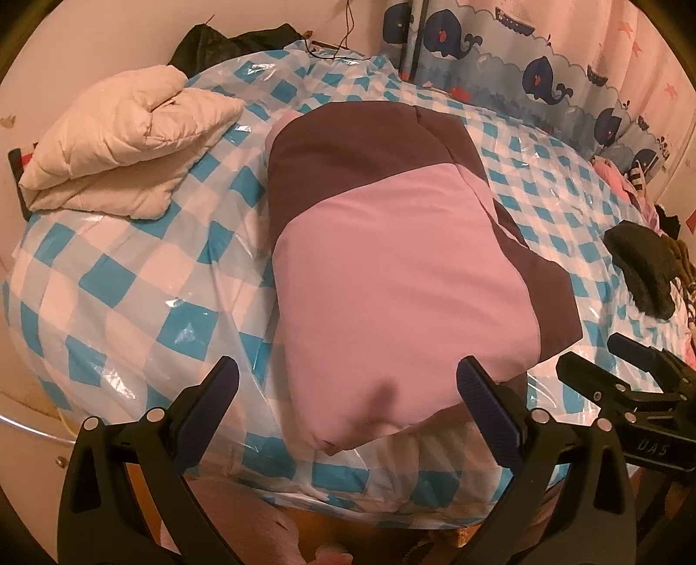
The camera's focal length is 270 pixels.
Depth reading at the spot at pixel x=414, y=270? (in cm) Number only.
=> 19.1
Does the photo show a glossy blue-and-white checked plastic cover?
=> Yep
